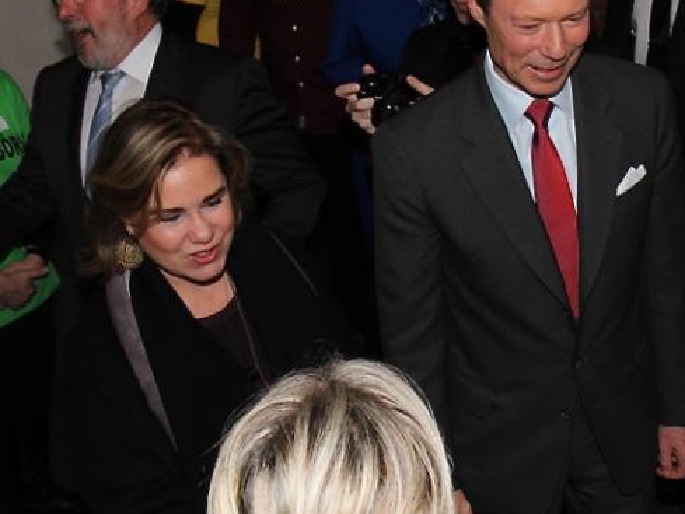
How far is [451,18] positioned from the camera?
125 inches

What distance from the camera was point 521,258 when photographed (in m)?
2.10

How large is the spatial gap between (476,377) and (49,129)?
1.59 metres

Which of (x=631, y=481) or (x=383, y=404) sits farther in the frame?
(x=631, y=481)

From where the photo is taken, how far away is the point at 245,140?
9.86ft

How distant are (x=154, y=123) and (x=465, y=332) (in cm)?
81

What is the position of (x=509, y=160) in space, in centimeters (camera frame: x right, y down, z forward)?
(34, -20, 209)

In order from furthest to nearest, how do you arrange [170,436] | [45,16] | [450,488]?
[45,16]
[170,436]
[450,488]

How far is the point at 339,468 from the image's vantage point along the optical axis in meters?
1.23

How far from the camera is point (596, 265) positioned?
2.11 metres

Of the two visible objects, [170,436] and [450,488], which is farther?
[170,436]

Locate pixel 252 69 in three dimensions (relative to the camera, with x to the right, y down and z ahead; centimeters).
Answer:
(-26, -55, 302)

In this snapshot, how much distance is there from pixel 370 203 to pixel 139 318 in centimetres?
226

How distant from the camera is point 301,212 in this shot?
9.86 ft

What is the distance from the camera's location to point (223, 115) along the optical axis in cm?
297

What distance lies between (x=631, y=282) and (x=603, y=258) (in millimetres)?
147

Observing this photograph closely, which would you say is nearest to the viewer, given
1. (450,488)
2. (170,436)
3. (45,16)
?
(450,488)

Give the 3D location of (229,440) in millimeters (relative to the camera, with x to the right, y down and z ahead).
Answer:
(-143, 235, 1337)

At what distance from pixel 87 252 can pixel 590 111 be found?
1119 mm

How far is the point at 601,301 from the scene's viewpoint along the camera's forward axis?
2.16 m

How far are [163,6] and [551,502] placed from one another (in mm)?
1941

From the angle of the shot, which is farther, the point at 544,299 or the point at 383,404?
the point at 544,299

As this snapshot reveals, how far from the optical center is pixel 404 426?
1.31m
